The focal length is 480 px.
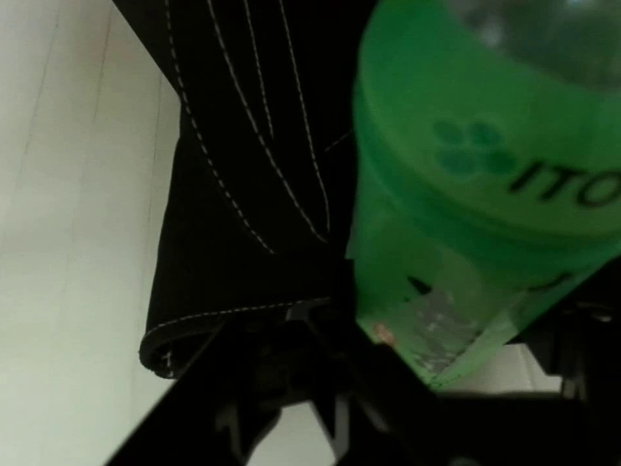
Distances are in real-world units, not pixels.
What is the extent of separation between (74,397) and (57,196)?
0.744 feet

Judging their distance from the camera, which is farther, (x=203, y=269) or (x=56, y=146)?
(x=56, y=146)

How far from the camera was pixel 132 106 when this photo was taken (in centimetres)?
58.8

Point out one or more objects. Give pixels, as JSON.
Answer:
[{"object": "green-labelled bottle", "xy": [476, 213]}]

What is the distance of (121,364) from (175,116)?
0.925 feet

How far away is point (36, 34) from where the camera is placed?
0.68 metres

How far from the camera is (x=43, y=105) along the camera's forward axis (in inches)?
24.33

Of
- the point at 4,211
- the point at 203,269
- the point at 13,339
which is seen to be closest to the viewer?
the point at 203,269

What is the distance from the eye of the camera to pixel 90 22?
670 millimetres

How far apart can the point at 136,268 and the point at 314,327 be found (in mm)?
413

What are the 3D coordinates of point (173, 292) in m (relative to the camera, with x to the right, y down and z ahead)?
(-0.070, 0.031, 0.253)

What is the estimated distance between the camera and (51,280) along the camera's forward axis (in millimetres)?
506

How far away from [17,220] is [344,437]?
0.55 m

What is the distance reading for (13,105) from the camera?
0.63 meters

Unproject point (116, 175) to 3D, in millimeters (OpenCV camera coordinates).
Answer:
(-214, -64, 548)

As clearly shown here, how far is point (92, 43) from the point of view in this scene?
0.65 meters

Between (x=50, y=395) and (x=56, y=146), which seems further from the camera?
(x=56, y=146)

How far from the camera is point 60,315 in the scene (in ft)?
1.60
